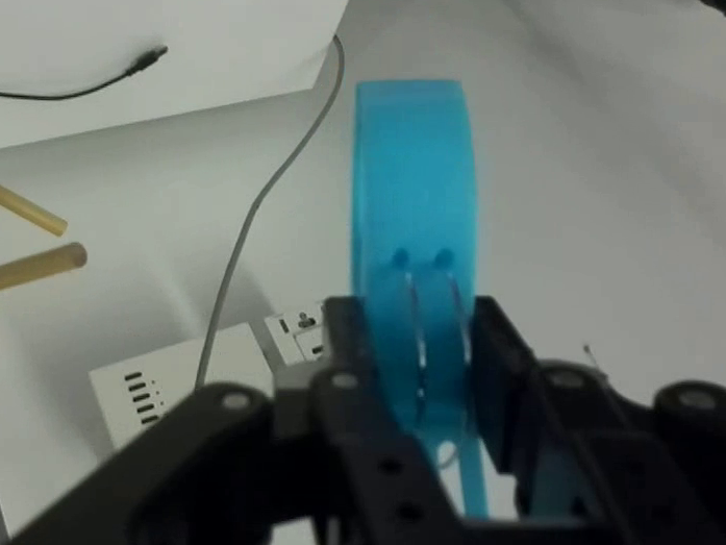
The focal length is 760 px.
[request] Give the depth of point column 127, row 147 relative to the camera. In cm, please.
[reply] Roughly 78.0 cm
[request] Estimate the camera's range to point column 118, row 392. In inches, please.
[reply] Roughly 22.0 in
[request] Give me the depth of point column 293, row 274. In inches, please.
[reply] Roughly 30.3 in
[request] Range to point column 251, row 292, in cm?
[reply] Roughly 74.3 cm
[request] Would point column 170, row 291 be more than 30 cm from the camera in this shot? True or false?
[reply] True
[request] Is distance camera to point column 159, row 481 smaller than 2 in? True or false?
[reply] False
